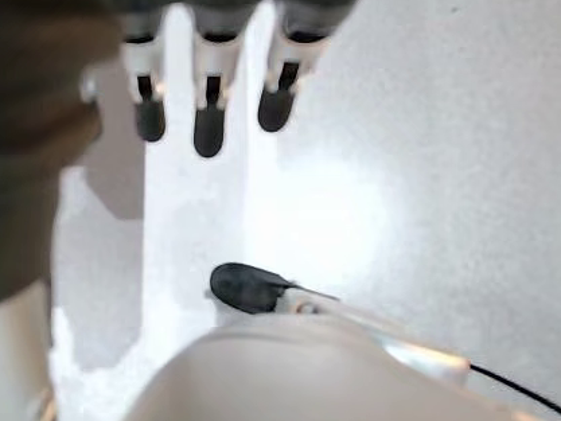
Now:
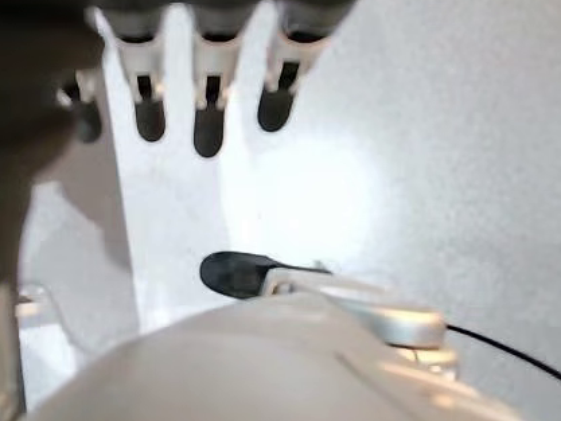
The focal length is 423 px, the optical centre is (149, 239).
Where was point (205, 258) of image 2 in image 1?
[216, 268]
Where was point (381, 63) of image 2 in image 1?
[426, 104]
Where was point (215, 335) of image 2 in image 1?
[266, 347]
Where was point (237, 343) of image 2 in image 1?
[288, 359]
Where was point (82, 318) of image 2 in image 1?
[85, 305]
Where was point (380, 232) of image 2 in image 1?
[397, 270]
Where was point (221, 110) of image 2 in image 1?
on the gripper
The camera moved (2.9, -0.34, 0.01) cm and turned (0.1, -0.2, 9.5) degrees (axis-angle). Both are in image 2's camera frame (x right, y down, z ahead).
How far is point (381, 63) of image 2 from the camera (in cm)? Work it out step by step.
Same point in image 1: (426, 104)
Lens distortion: small
With the camera's turn undone = (426, 104) rotated by (-0.1, 0.2, -9.5) degrees = (402, 60)
Shift in x = 402 - 381 = 21 px
Pixels from centre = 402 - 149 = 253 px
Depth = (focal length * move right - pixels from centre * move ahead) / shift = (423 * 2.9 - 253 * 0.01) / 21 = (1226.7 - 2.53) / 21 = 1224.17 / 21 = 58.3 cm
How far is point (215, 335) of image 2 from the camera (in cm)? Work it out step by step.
Same point in image 1: (266, 347)
Lens distortion: small
With the camera's turn undone = (266, 347) rotated by (-0.1, 0.2, -9.5) degrees = (284, 327)
Shift in x = 284 - 215 = 69 px
Pixels from centre = 284 - 149 = 135 px
Depth = (focal length * move right - pixels from centre * move ahead) / shift = (423 * 2.9 - 135 * 0.01) / 69 = (1226.7 - 1.35) / 69 = 1225.35 / 69 = 17.8 cm
